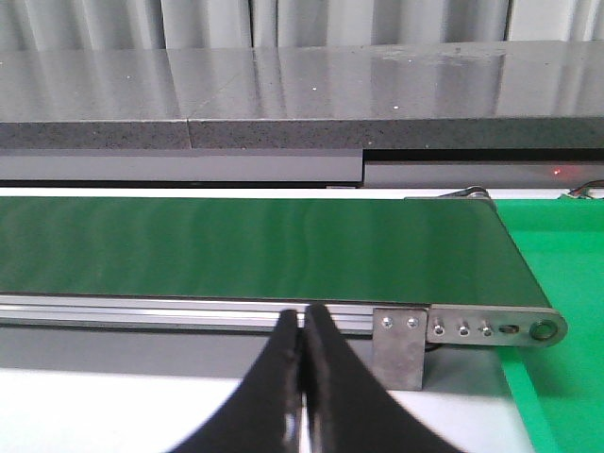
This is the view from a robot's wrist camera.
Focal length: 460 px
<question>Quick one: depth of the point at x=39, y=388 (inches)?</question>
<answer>It's about 13.2in away.</answer>
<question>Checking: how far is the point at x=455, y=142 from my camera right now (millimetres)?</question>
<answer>It's about 559mm away.</answer>
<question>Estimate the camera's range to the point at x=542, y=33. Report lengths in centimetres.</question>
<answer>Roughly 104.4cm from the viewpoint.</answer>
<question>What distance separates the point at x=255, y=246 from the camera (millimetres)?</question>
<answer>Somewhere near 360mm.</answer>
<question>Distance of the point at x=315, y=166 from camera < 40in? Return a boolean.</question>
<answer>True</answer>
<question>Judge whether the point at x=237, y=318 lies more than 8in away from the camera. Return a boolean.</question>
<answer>True</answer>
